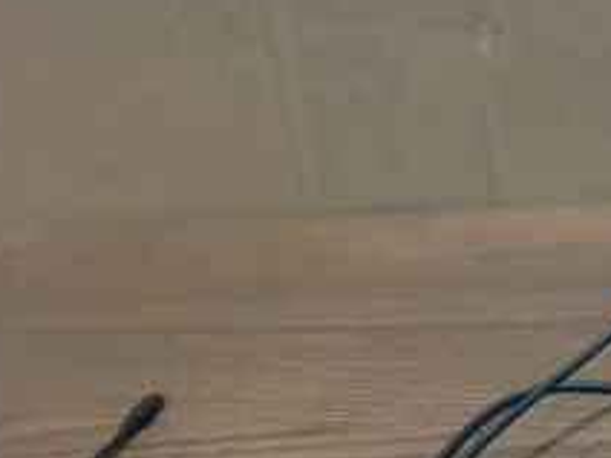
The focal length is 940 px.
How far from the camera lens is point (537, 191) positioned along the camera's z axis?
631 mm

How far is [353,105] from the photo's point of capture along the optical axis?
2.174 ft

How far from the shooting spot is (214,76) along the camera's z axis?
69.7cm

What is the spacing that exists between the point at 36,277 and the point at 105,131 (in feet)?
0.419

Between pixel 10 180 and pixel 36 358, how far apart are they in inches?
10.61

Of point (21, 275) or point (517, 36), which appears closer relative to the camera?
point (517, 36)

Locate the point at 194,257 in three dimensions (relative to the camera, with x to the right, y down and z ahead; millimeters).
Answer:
(-74, 20, 673)

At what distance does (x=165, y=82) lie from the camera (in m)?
0.716

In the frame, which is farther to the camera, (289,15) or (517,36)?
(289,15)

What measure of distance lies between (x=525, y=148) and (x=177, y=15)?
26.5 centimetres

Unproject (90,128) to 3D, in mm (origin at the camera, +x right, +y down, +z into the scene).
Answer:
(-161, -78, 760)

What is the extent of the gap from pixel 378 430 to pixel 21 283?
35.5 centimetres

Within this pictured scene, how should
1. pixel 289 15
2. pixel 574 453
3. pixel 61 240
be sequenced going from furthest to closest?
1. pixel 61 240
2. pixel 289 15
3. pixel 574 453

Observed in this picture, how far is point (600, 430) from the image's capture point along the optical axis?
0.392m

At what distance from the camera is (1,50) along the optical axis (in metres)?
0.764

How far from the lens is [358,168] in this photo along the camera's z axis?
0.680 metres

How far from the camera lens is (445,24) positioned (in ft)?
2.008

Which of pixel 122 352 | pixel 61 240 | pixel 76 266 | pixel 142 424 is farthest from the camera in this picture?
pixel 61 240

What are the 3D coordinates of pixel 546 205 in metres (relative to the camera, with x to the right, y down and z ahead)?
(0.164, -0.016, 0.621)

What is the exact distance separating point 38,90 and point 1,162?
8.1cm

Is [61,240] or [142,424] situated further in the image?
[61,240]

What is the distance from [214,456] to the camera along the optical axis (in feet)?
1.460

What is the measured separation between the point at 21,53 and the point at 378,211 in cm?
30.3
